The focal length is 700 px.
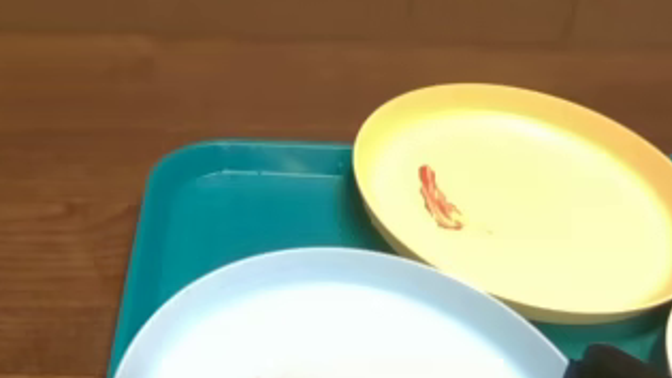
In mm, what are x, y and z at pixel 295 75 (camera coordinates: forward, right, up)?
(549, -33, 90)

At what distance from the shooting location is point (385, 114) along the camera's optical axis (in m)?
0.435

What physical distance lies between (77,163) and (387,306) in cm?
21.4

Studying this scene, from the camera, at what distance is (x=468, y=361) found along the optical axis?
12.61 inches

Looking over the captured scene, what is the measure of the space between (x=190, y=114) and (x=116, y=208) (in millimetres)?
118

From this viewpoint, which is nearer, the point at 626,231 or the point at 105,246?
the point at 105,246

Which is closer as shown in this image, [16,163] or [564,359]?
[564,359]

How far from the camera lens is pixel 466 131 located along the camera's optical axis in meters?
0.455

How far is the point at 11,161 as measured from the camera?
0.413 metres

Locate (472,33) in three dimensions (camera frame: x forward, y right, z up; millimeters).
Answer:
(640, 121, 142)

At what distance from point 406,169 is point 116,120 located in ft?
0.660

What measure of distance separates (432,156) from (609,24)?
0.313m

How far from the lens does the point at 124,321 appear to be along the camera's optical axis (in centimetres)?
30.1

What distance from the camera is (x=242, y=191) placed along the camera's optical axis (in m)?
0.410

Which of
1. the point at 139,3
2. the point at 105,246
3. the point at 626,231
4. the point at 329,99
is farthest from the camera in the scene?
the point at 139,3

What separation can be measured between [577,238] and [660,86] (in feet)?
0.846

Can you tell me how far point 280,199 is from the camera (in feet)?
1.341

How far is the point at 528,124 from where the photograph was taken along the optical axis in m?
0.462

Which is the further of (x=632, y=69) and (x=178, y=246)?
(x=632, y=69)

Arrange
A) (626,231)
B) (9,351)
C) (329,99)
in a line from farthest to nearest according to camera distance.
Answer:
(329,99)
(626,231)
(9,351)

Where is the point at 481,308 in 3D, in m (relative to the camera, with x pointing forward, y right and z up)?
(0.328, 0.063, -0.053)

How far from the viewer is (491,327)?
32.4 centimetres

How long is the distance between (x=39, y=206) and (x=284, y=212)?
0.141 metres
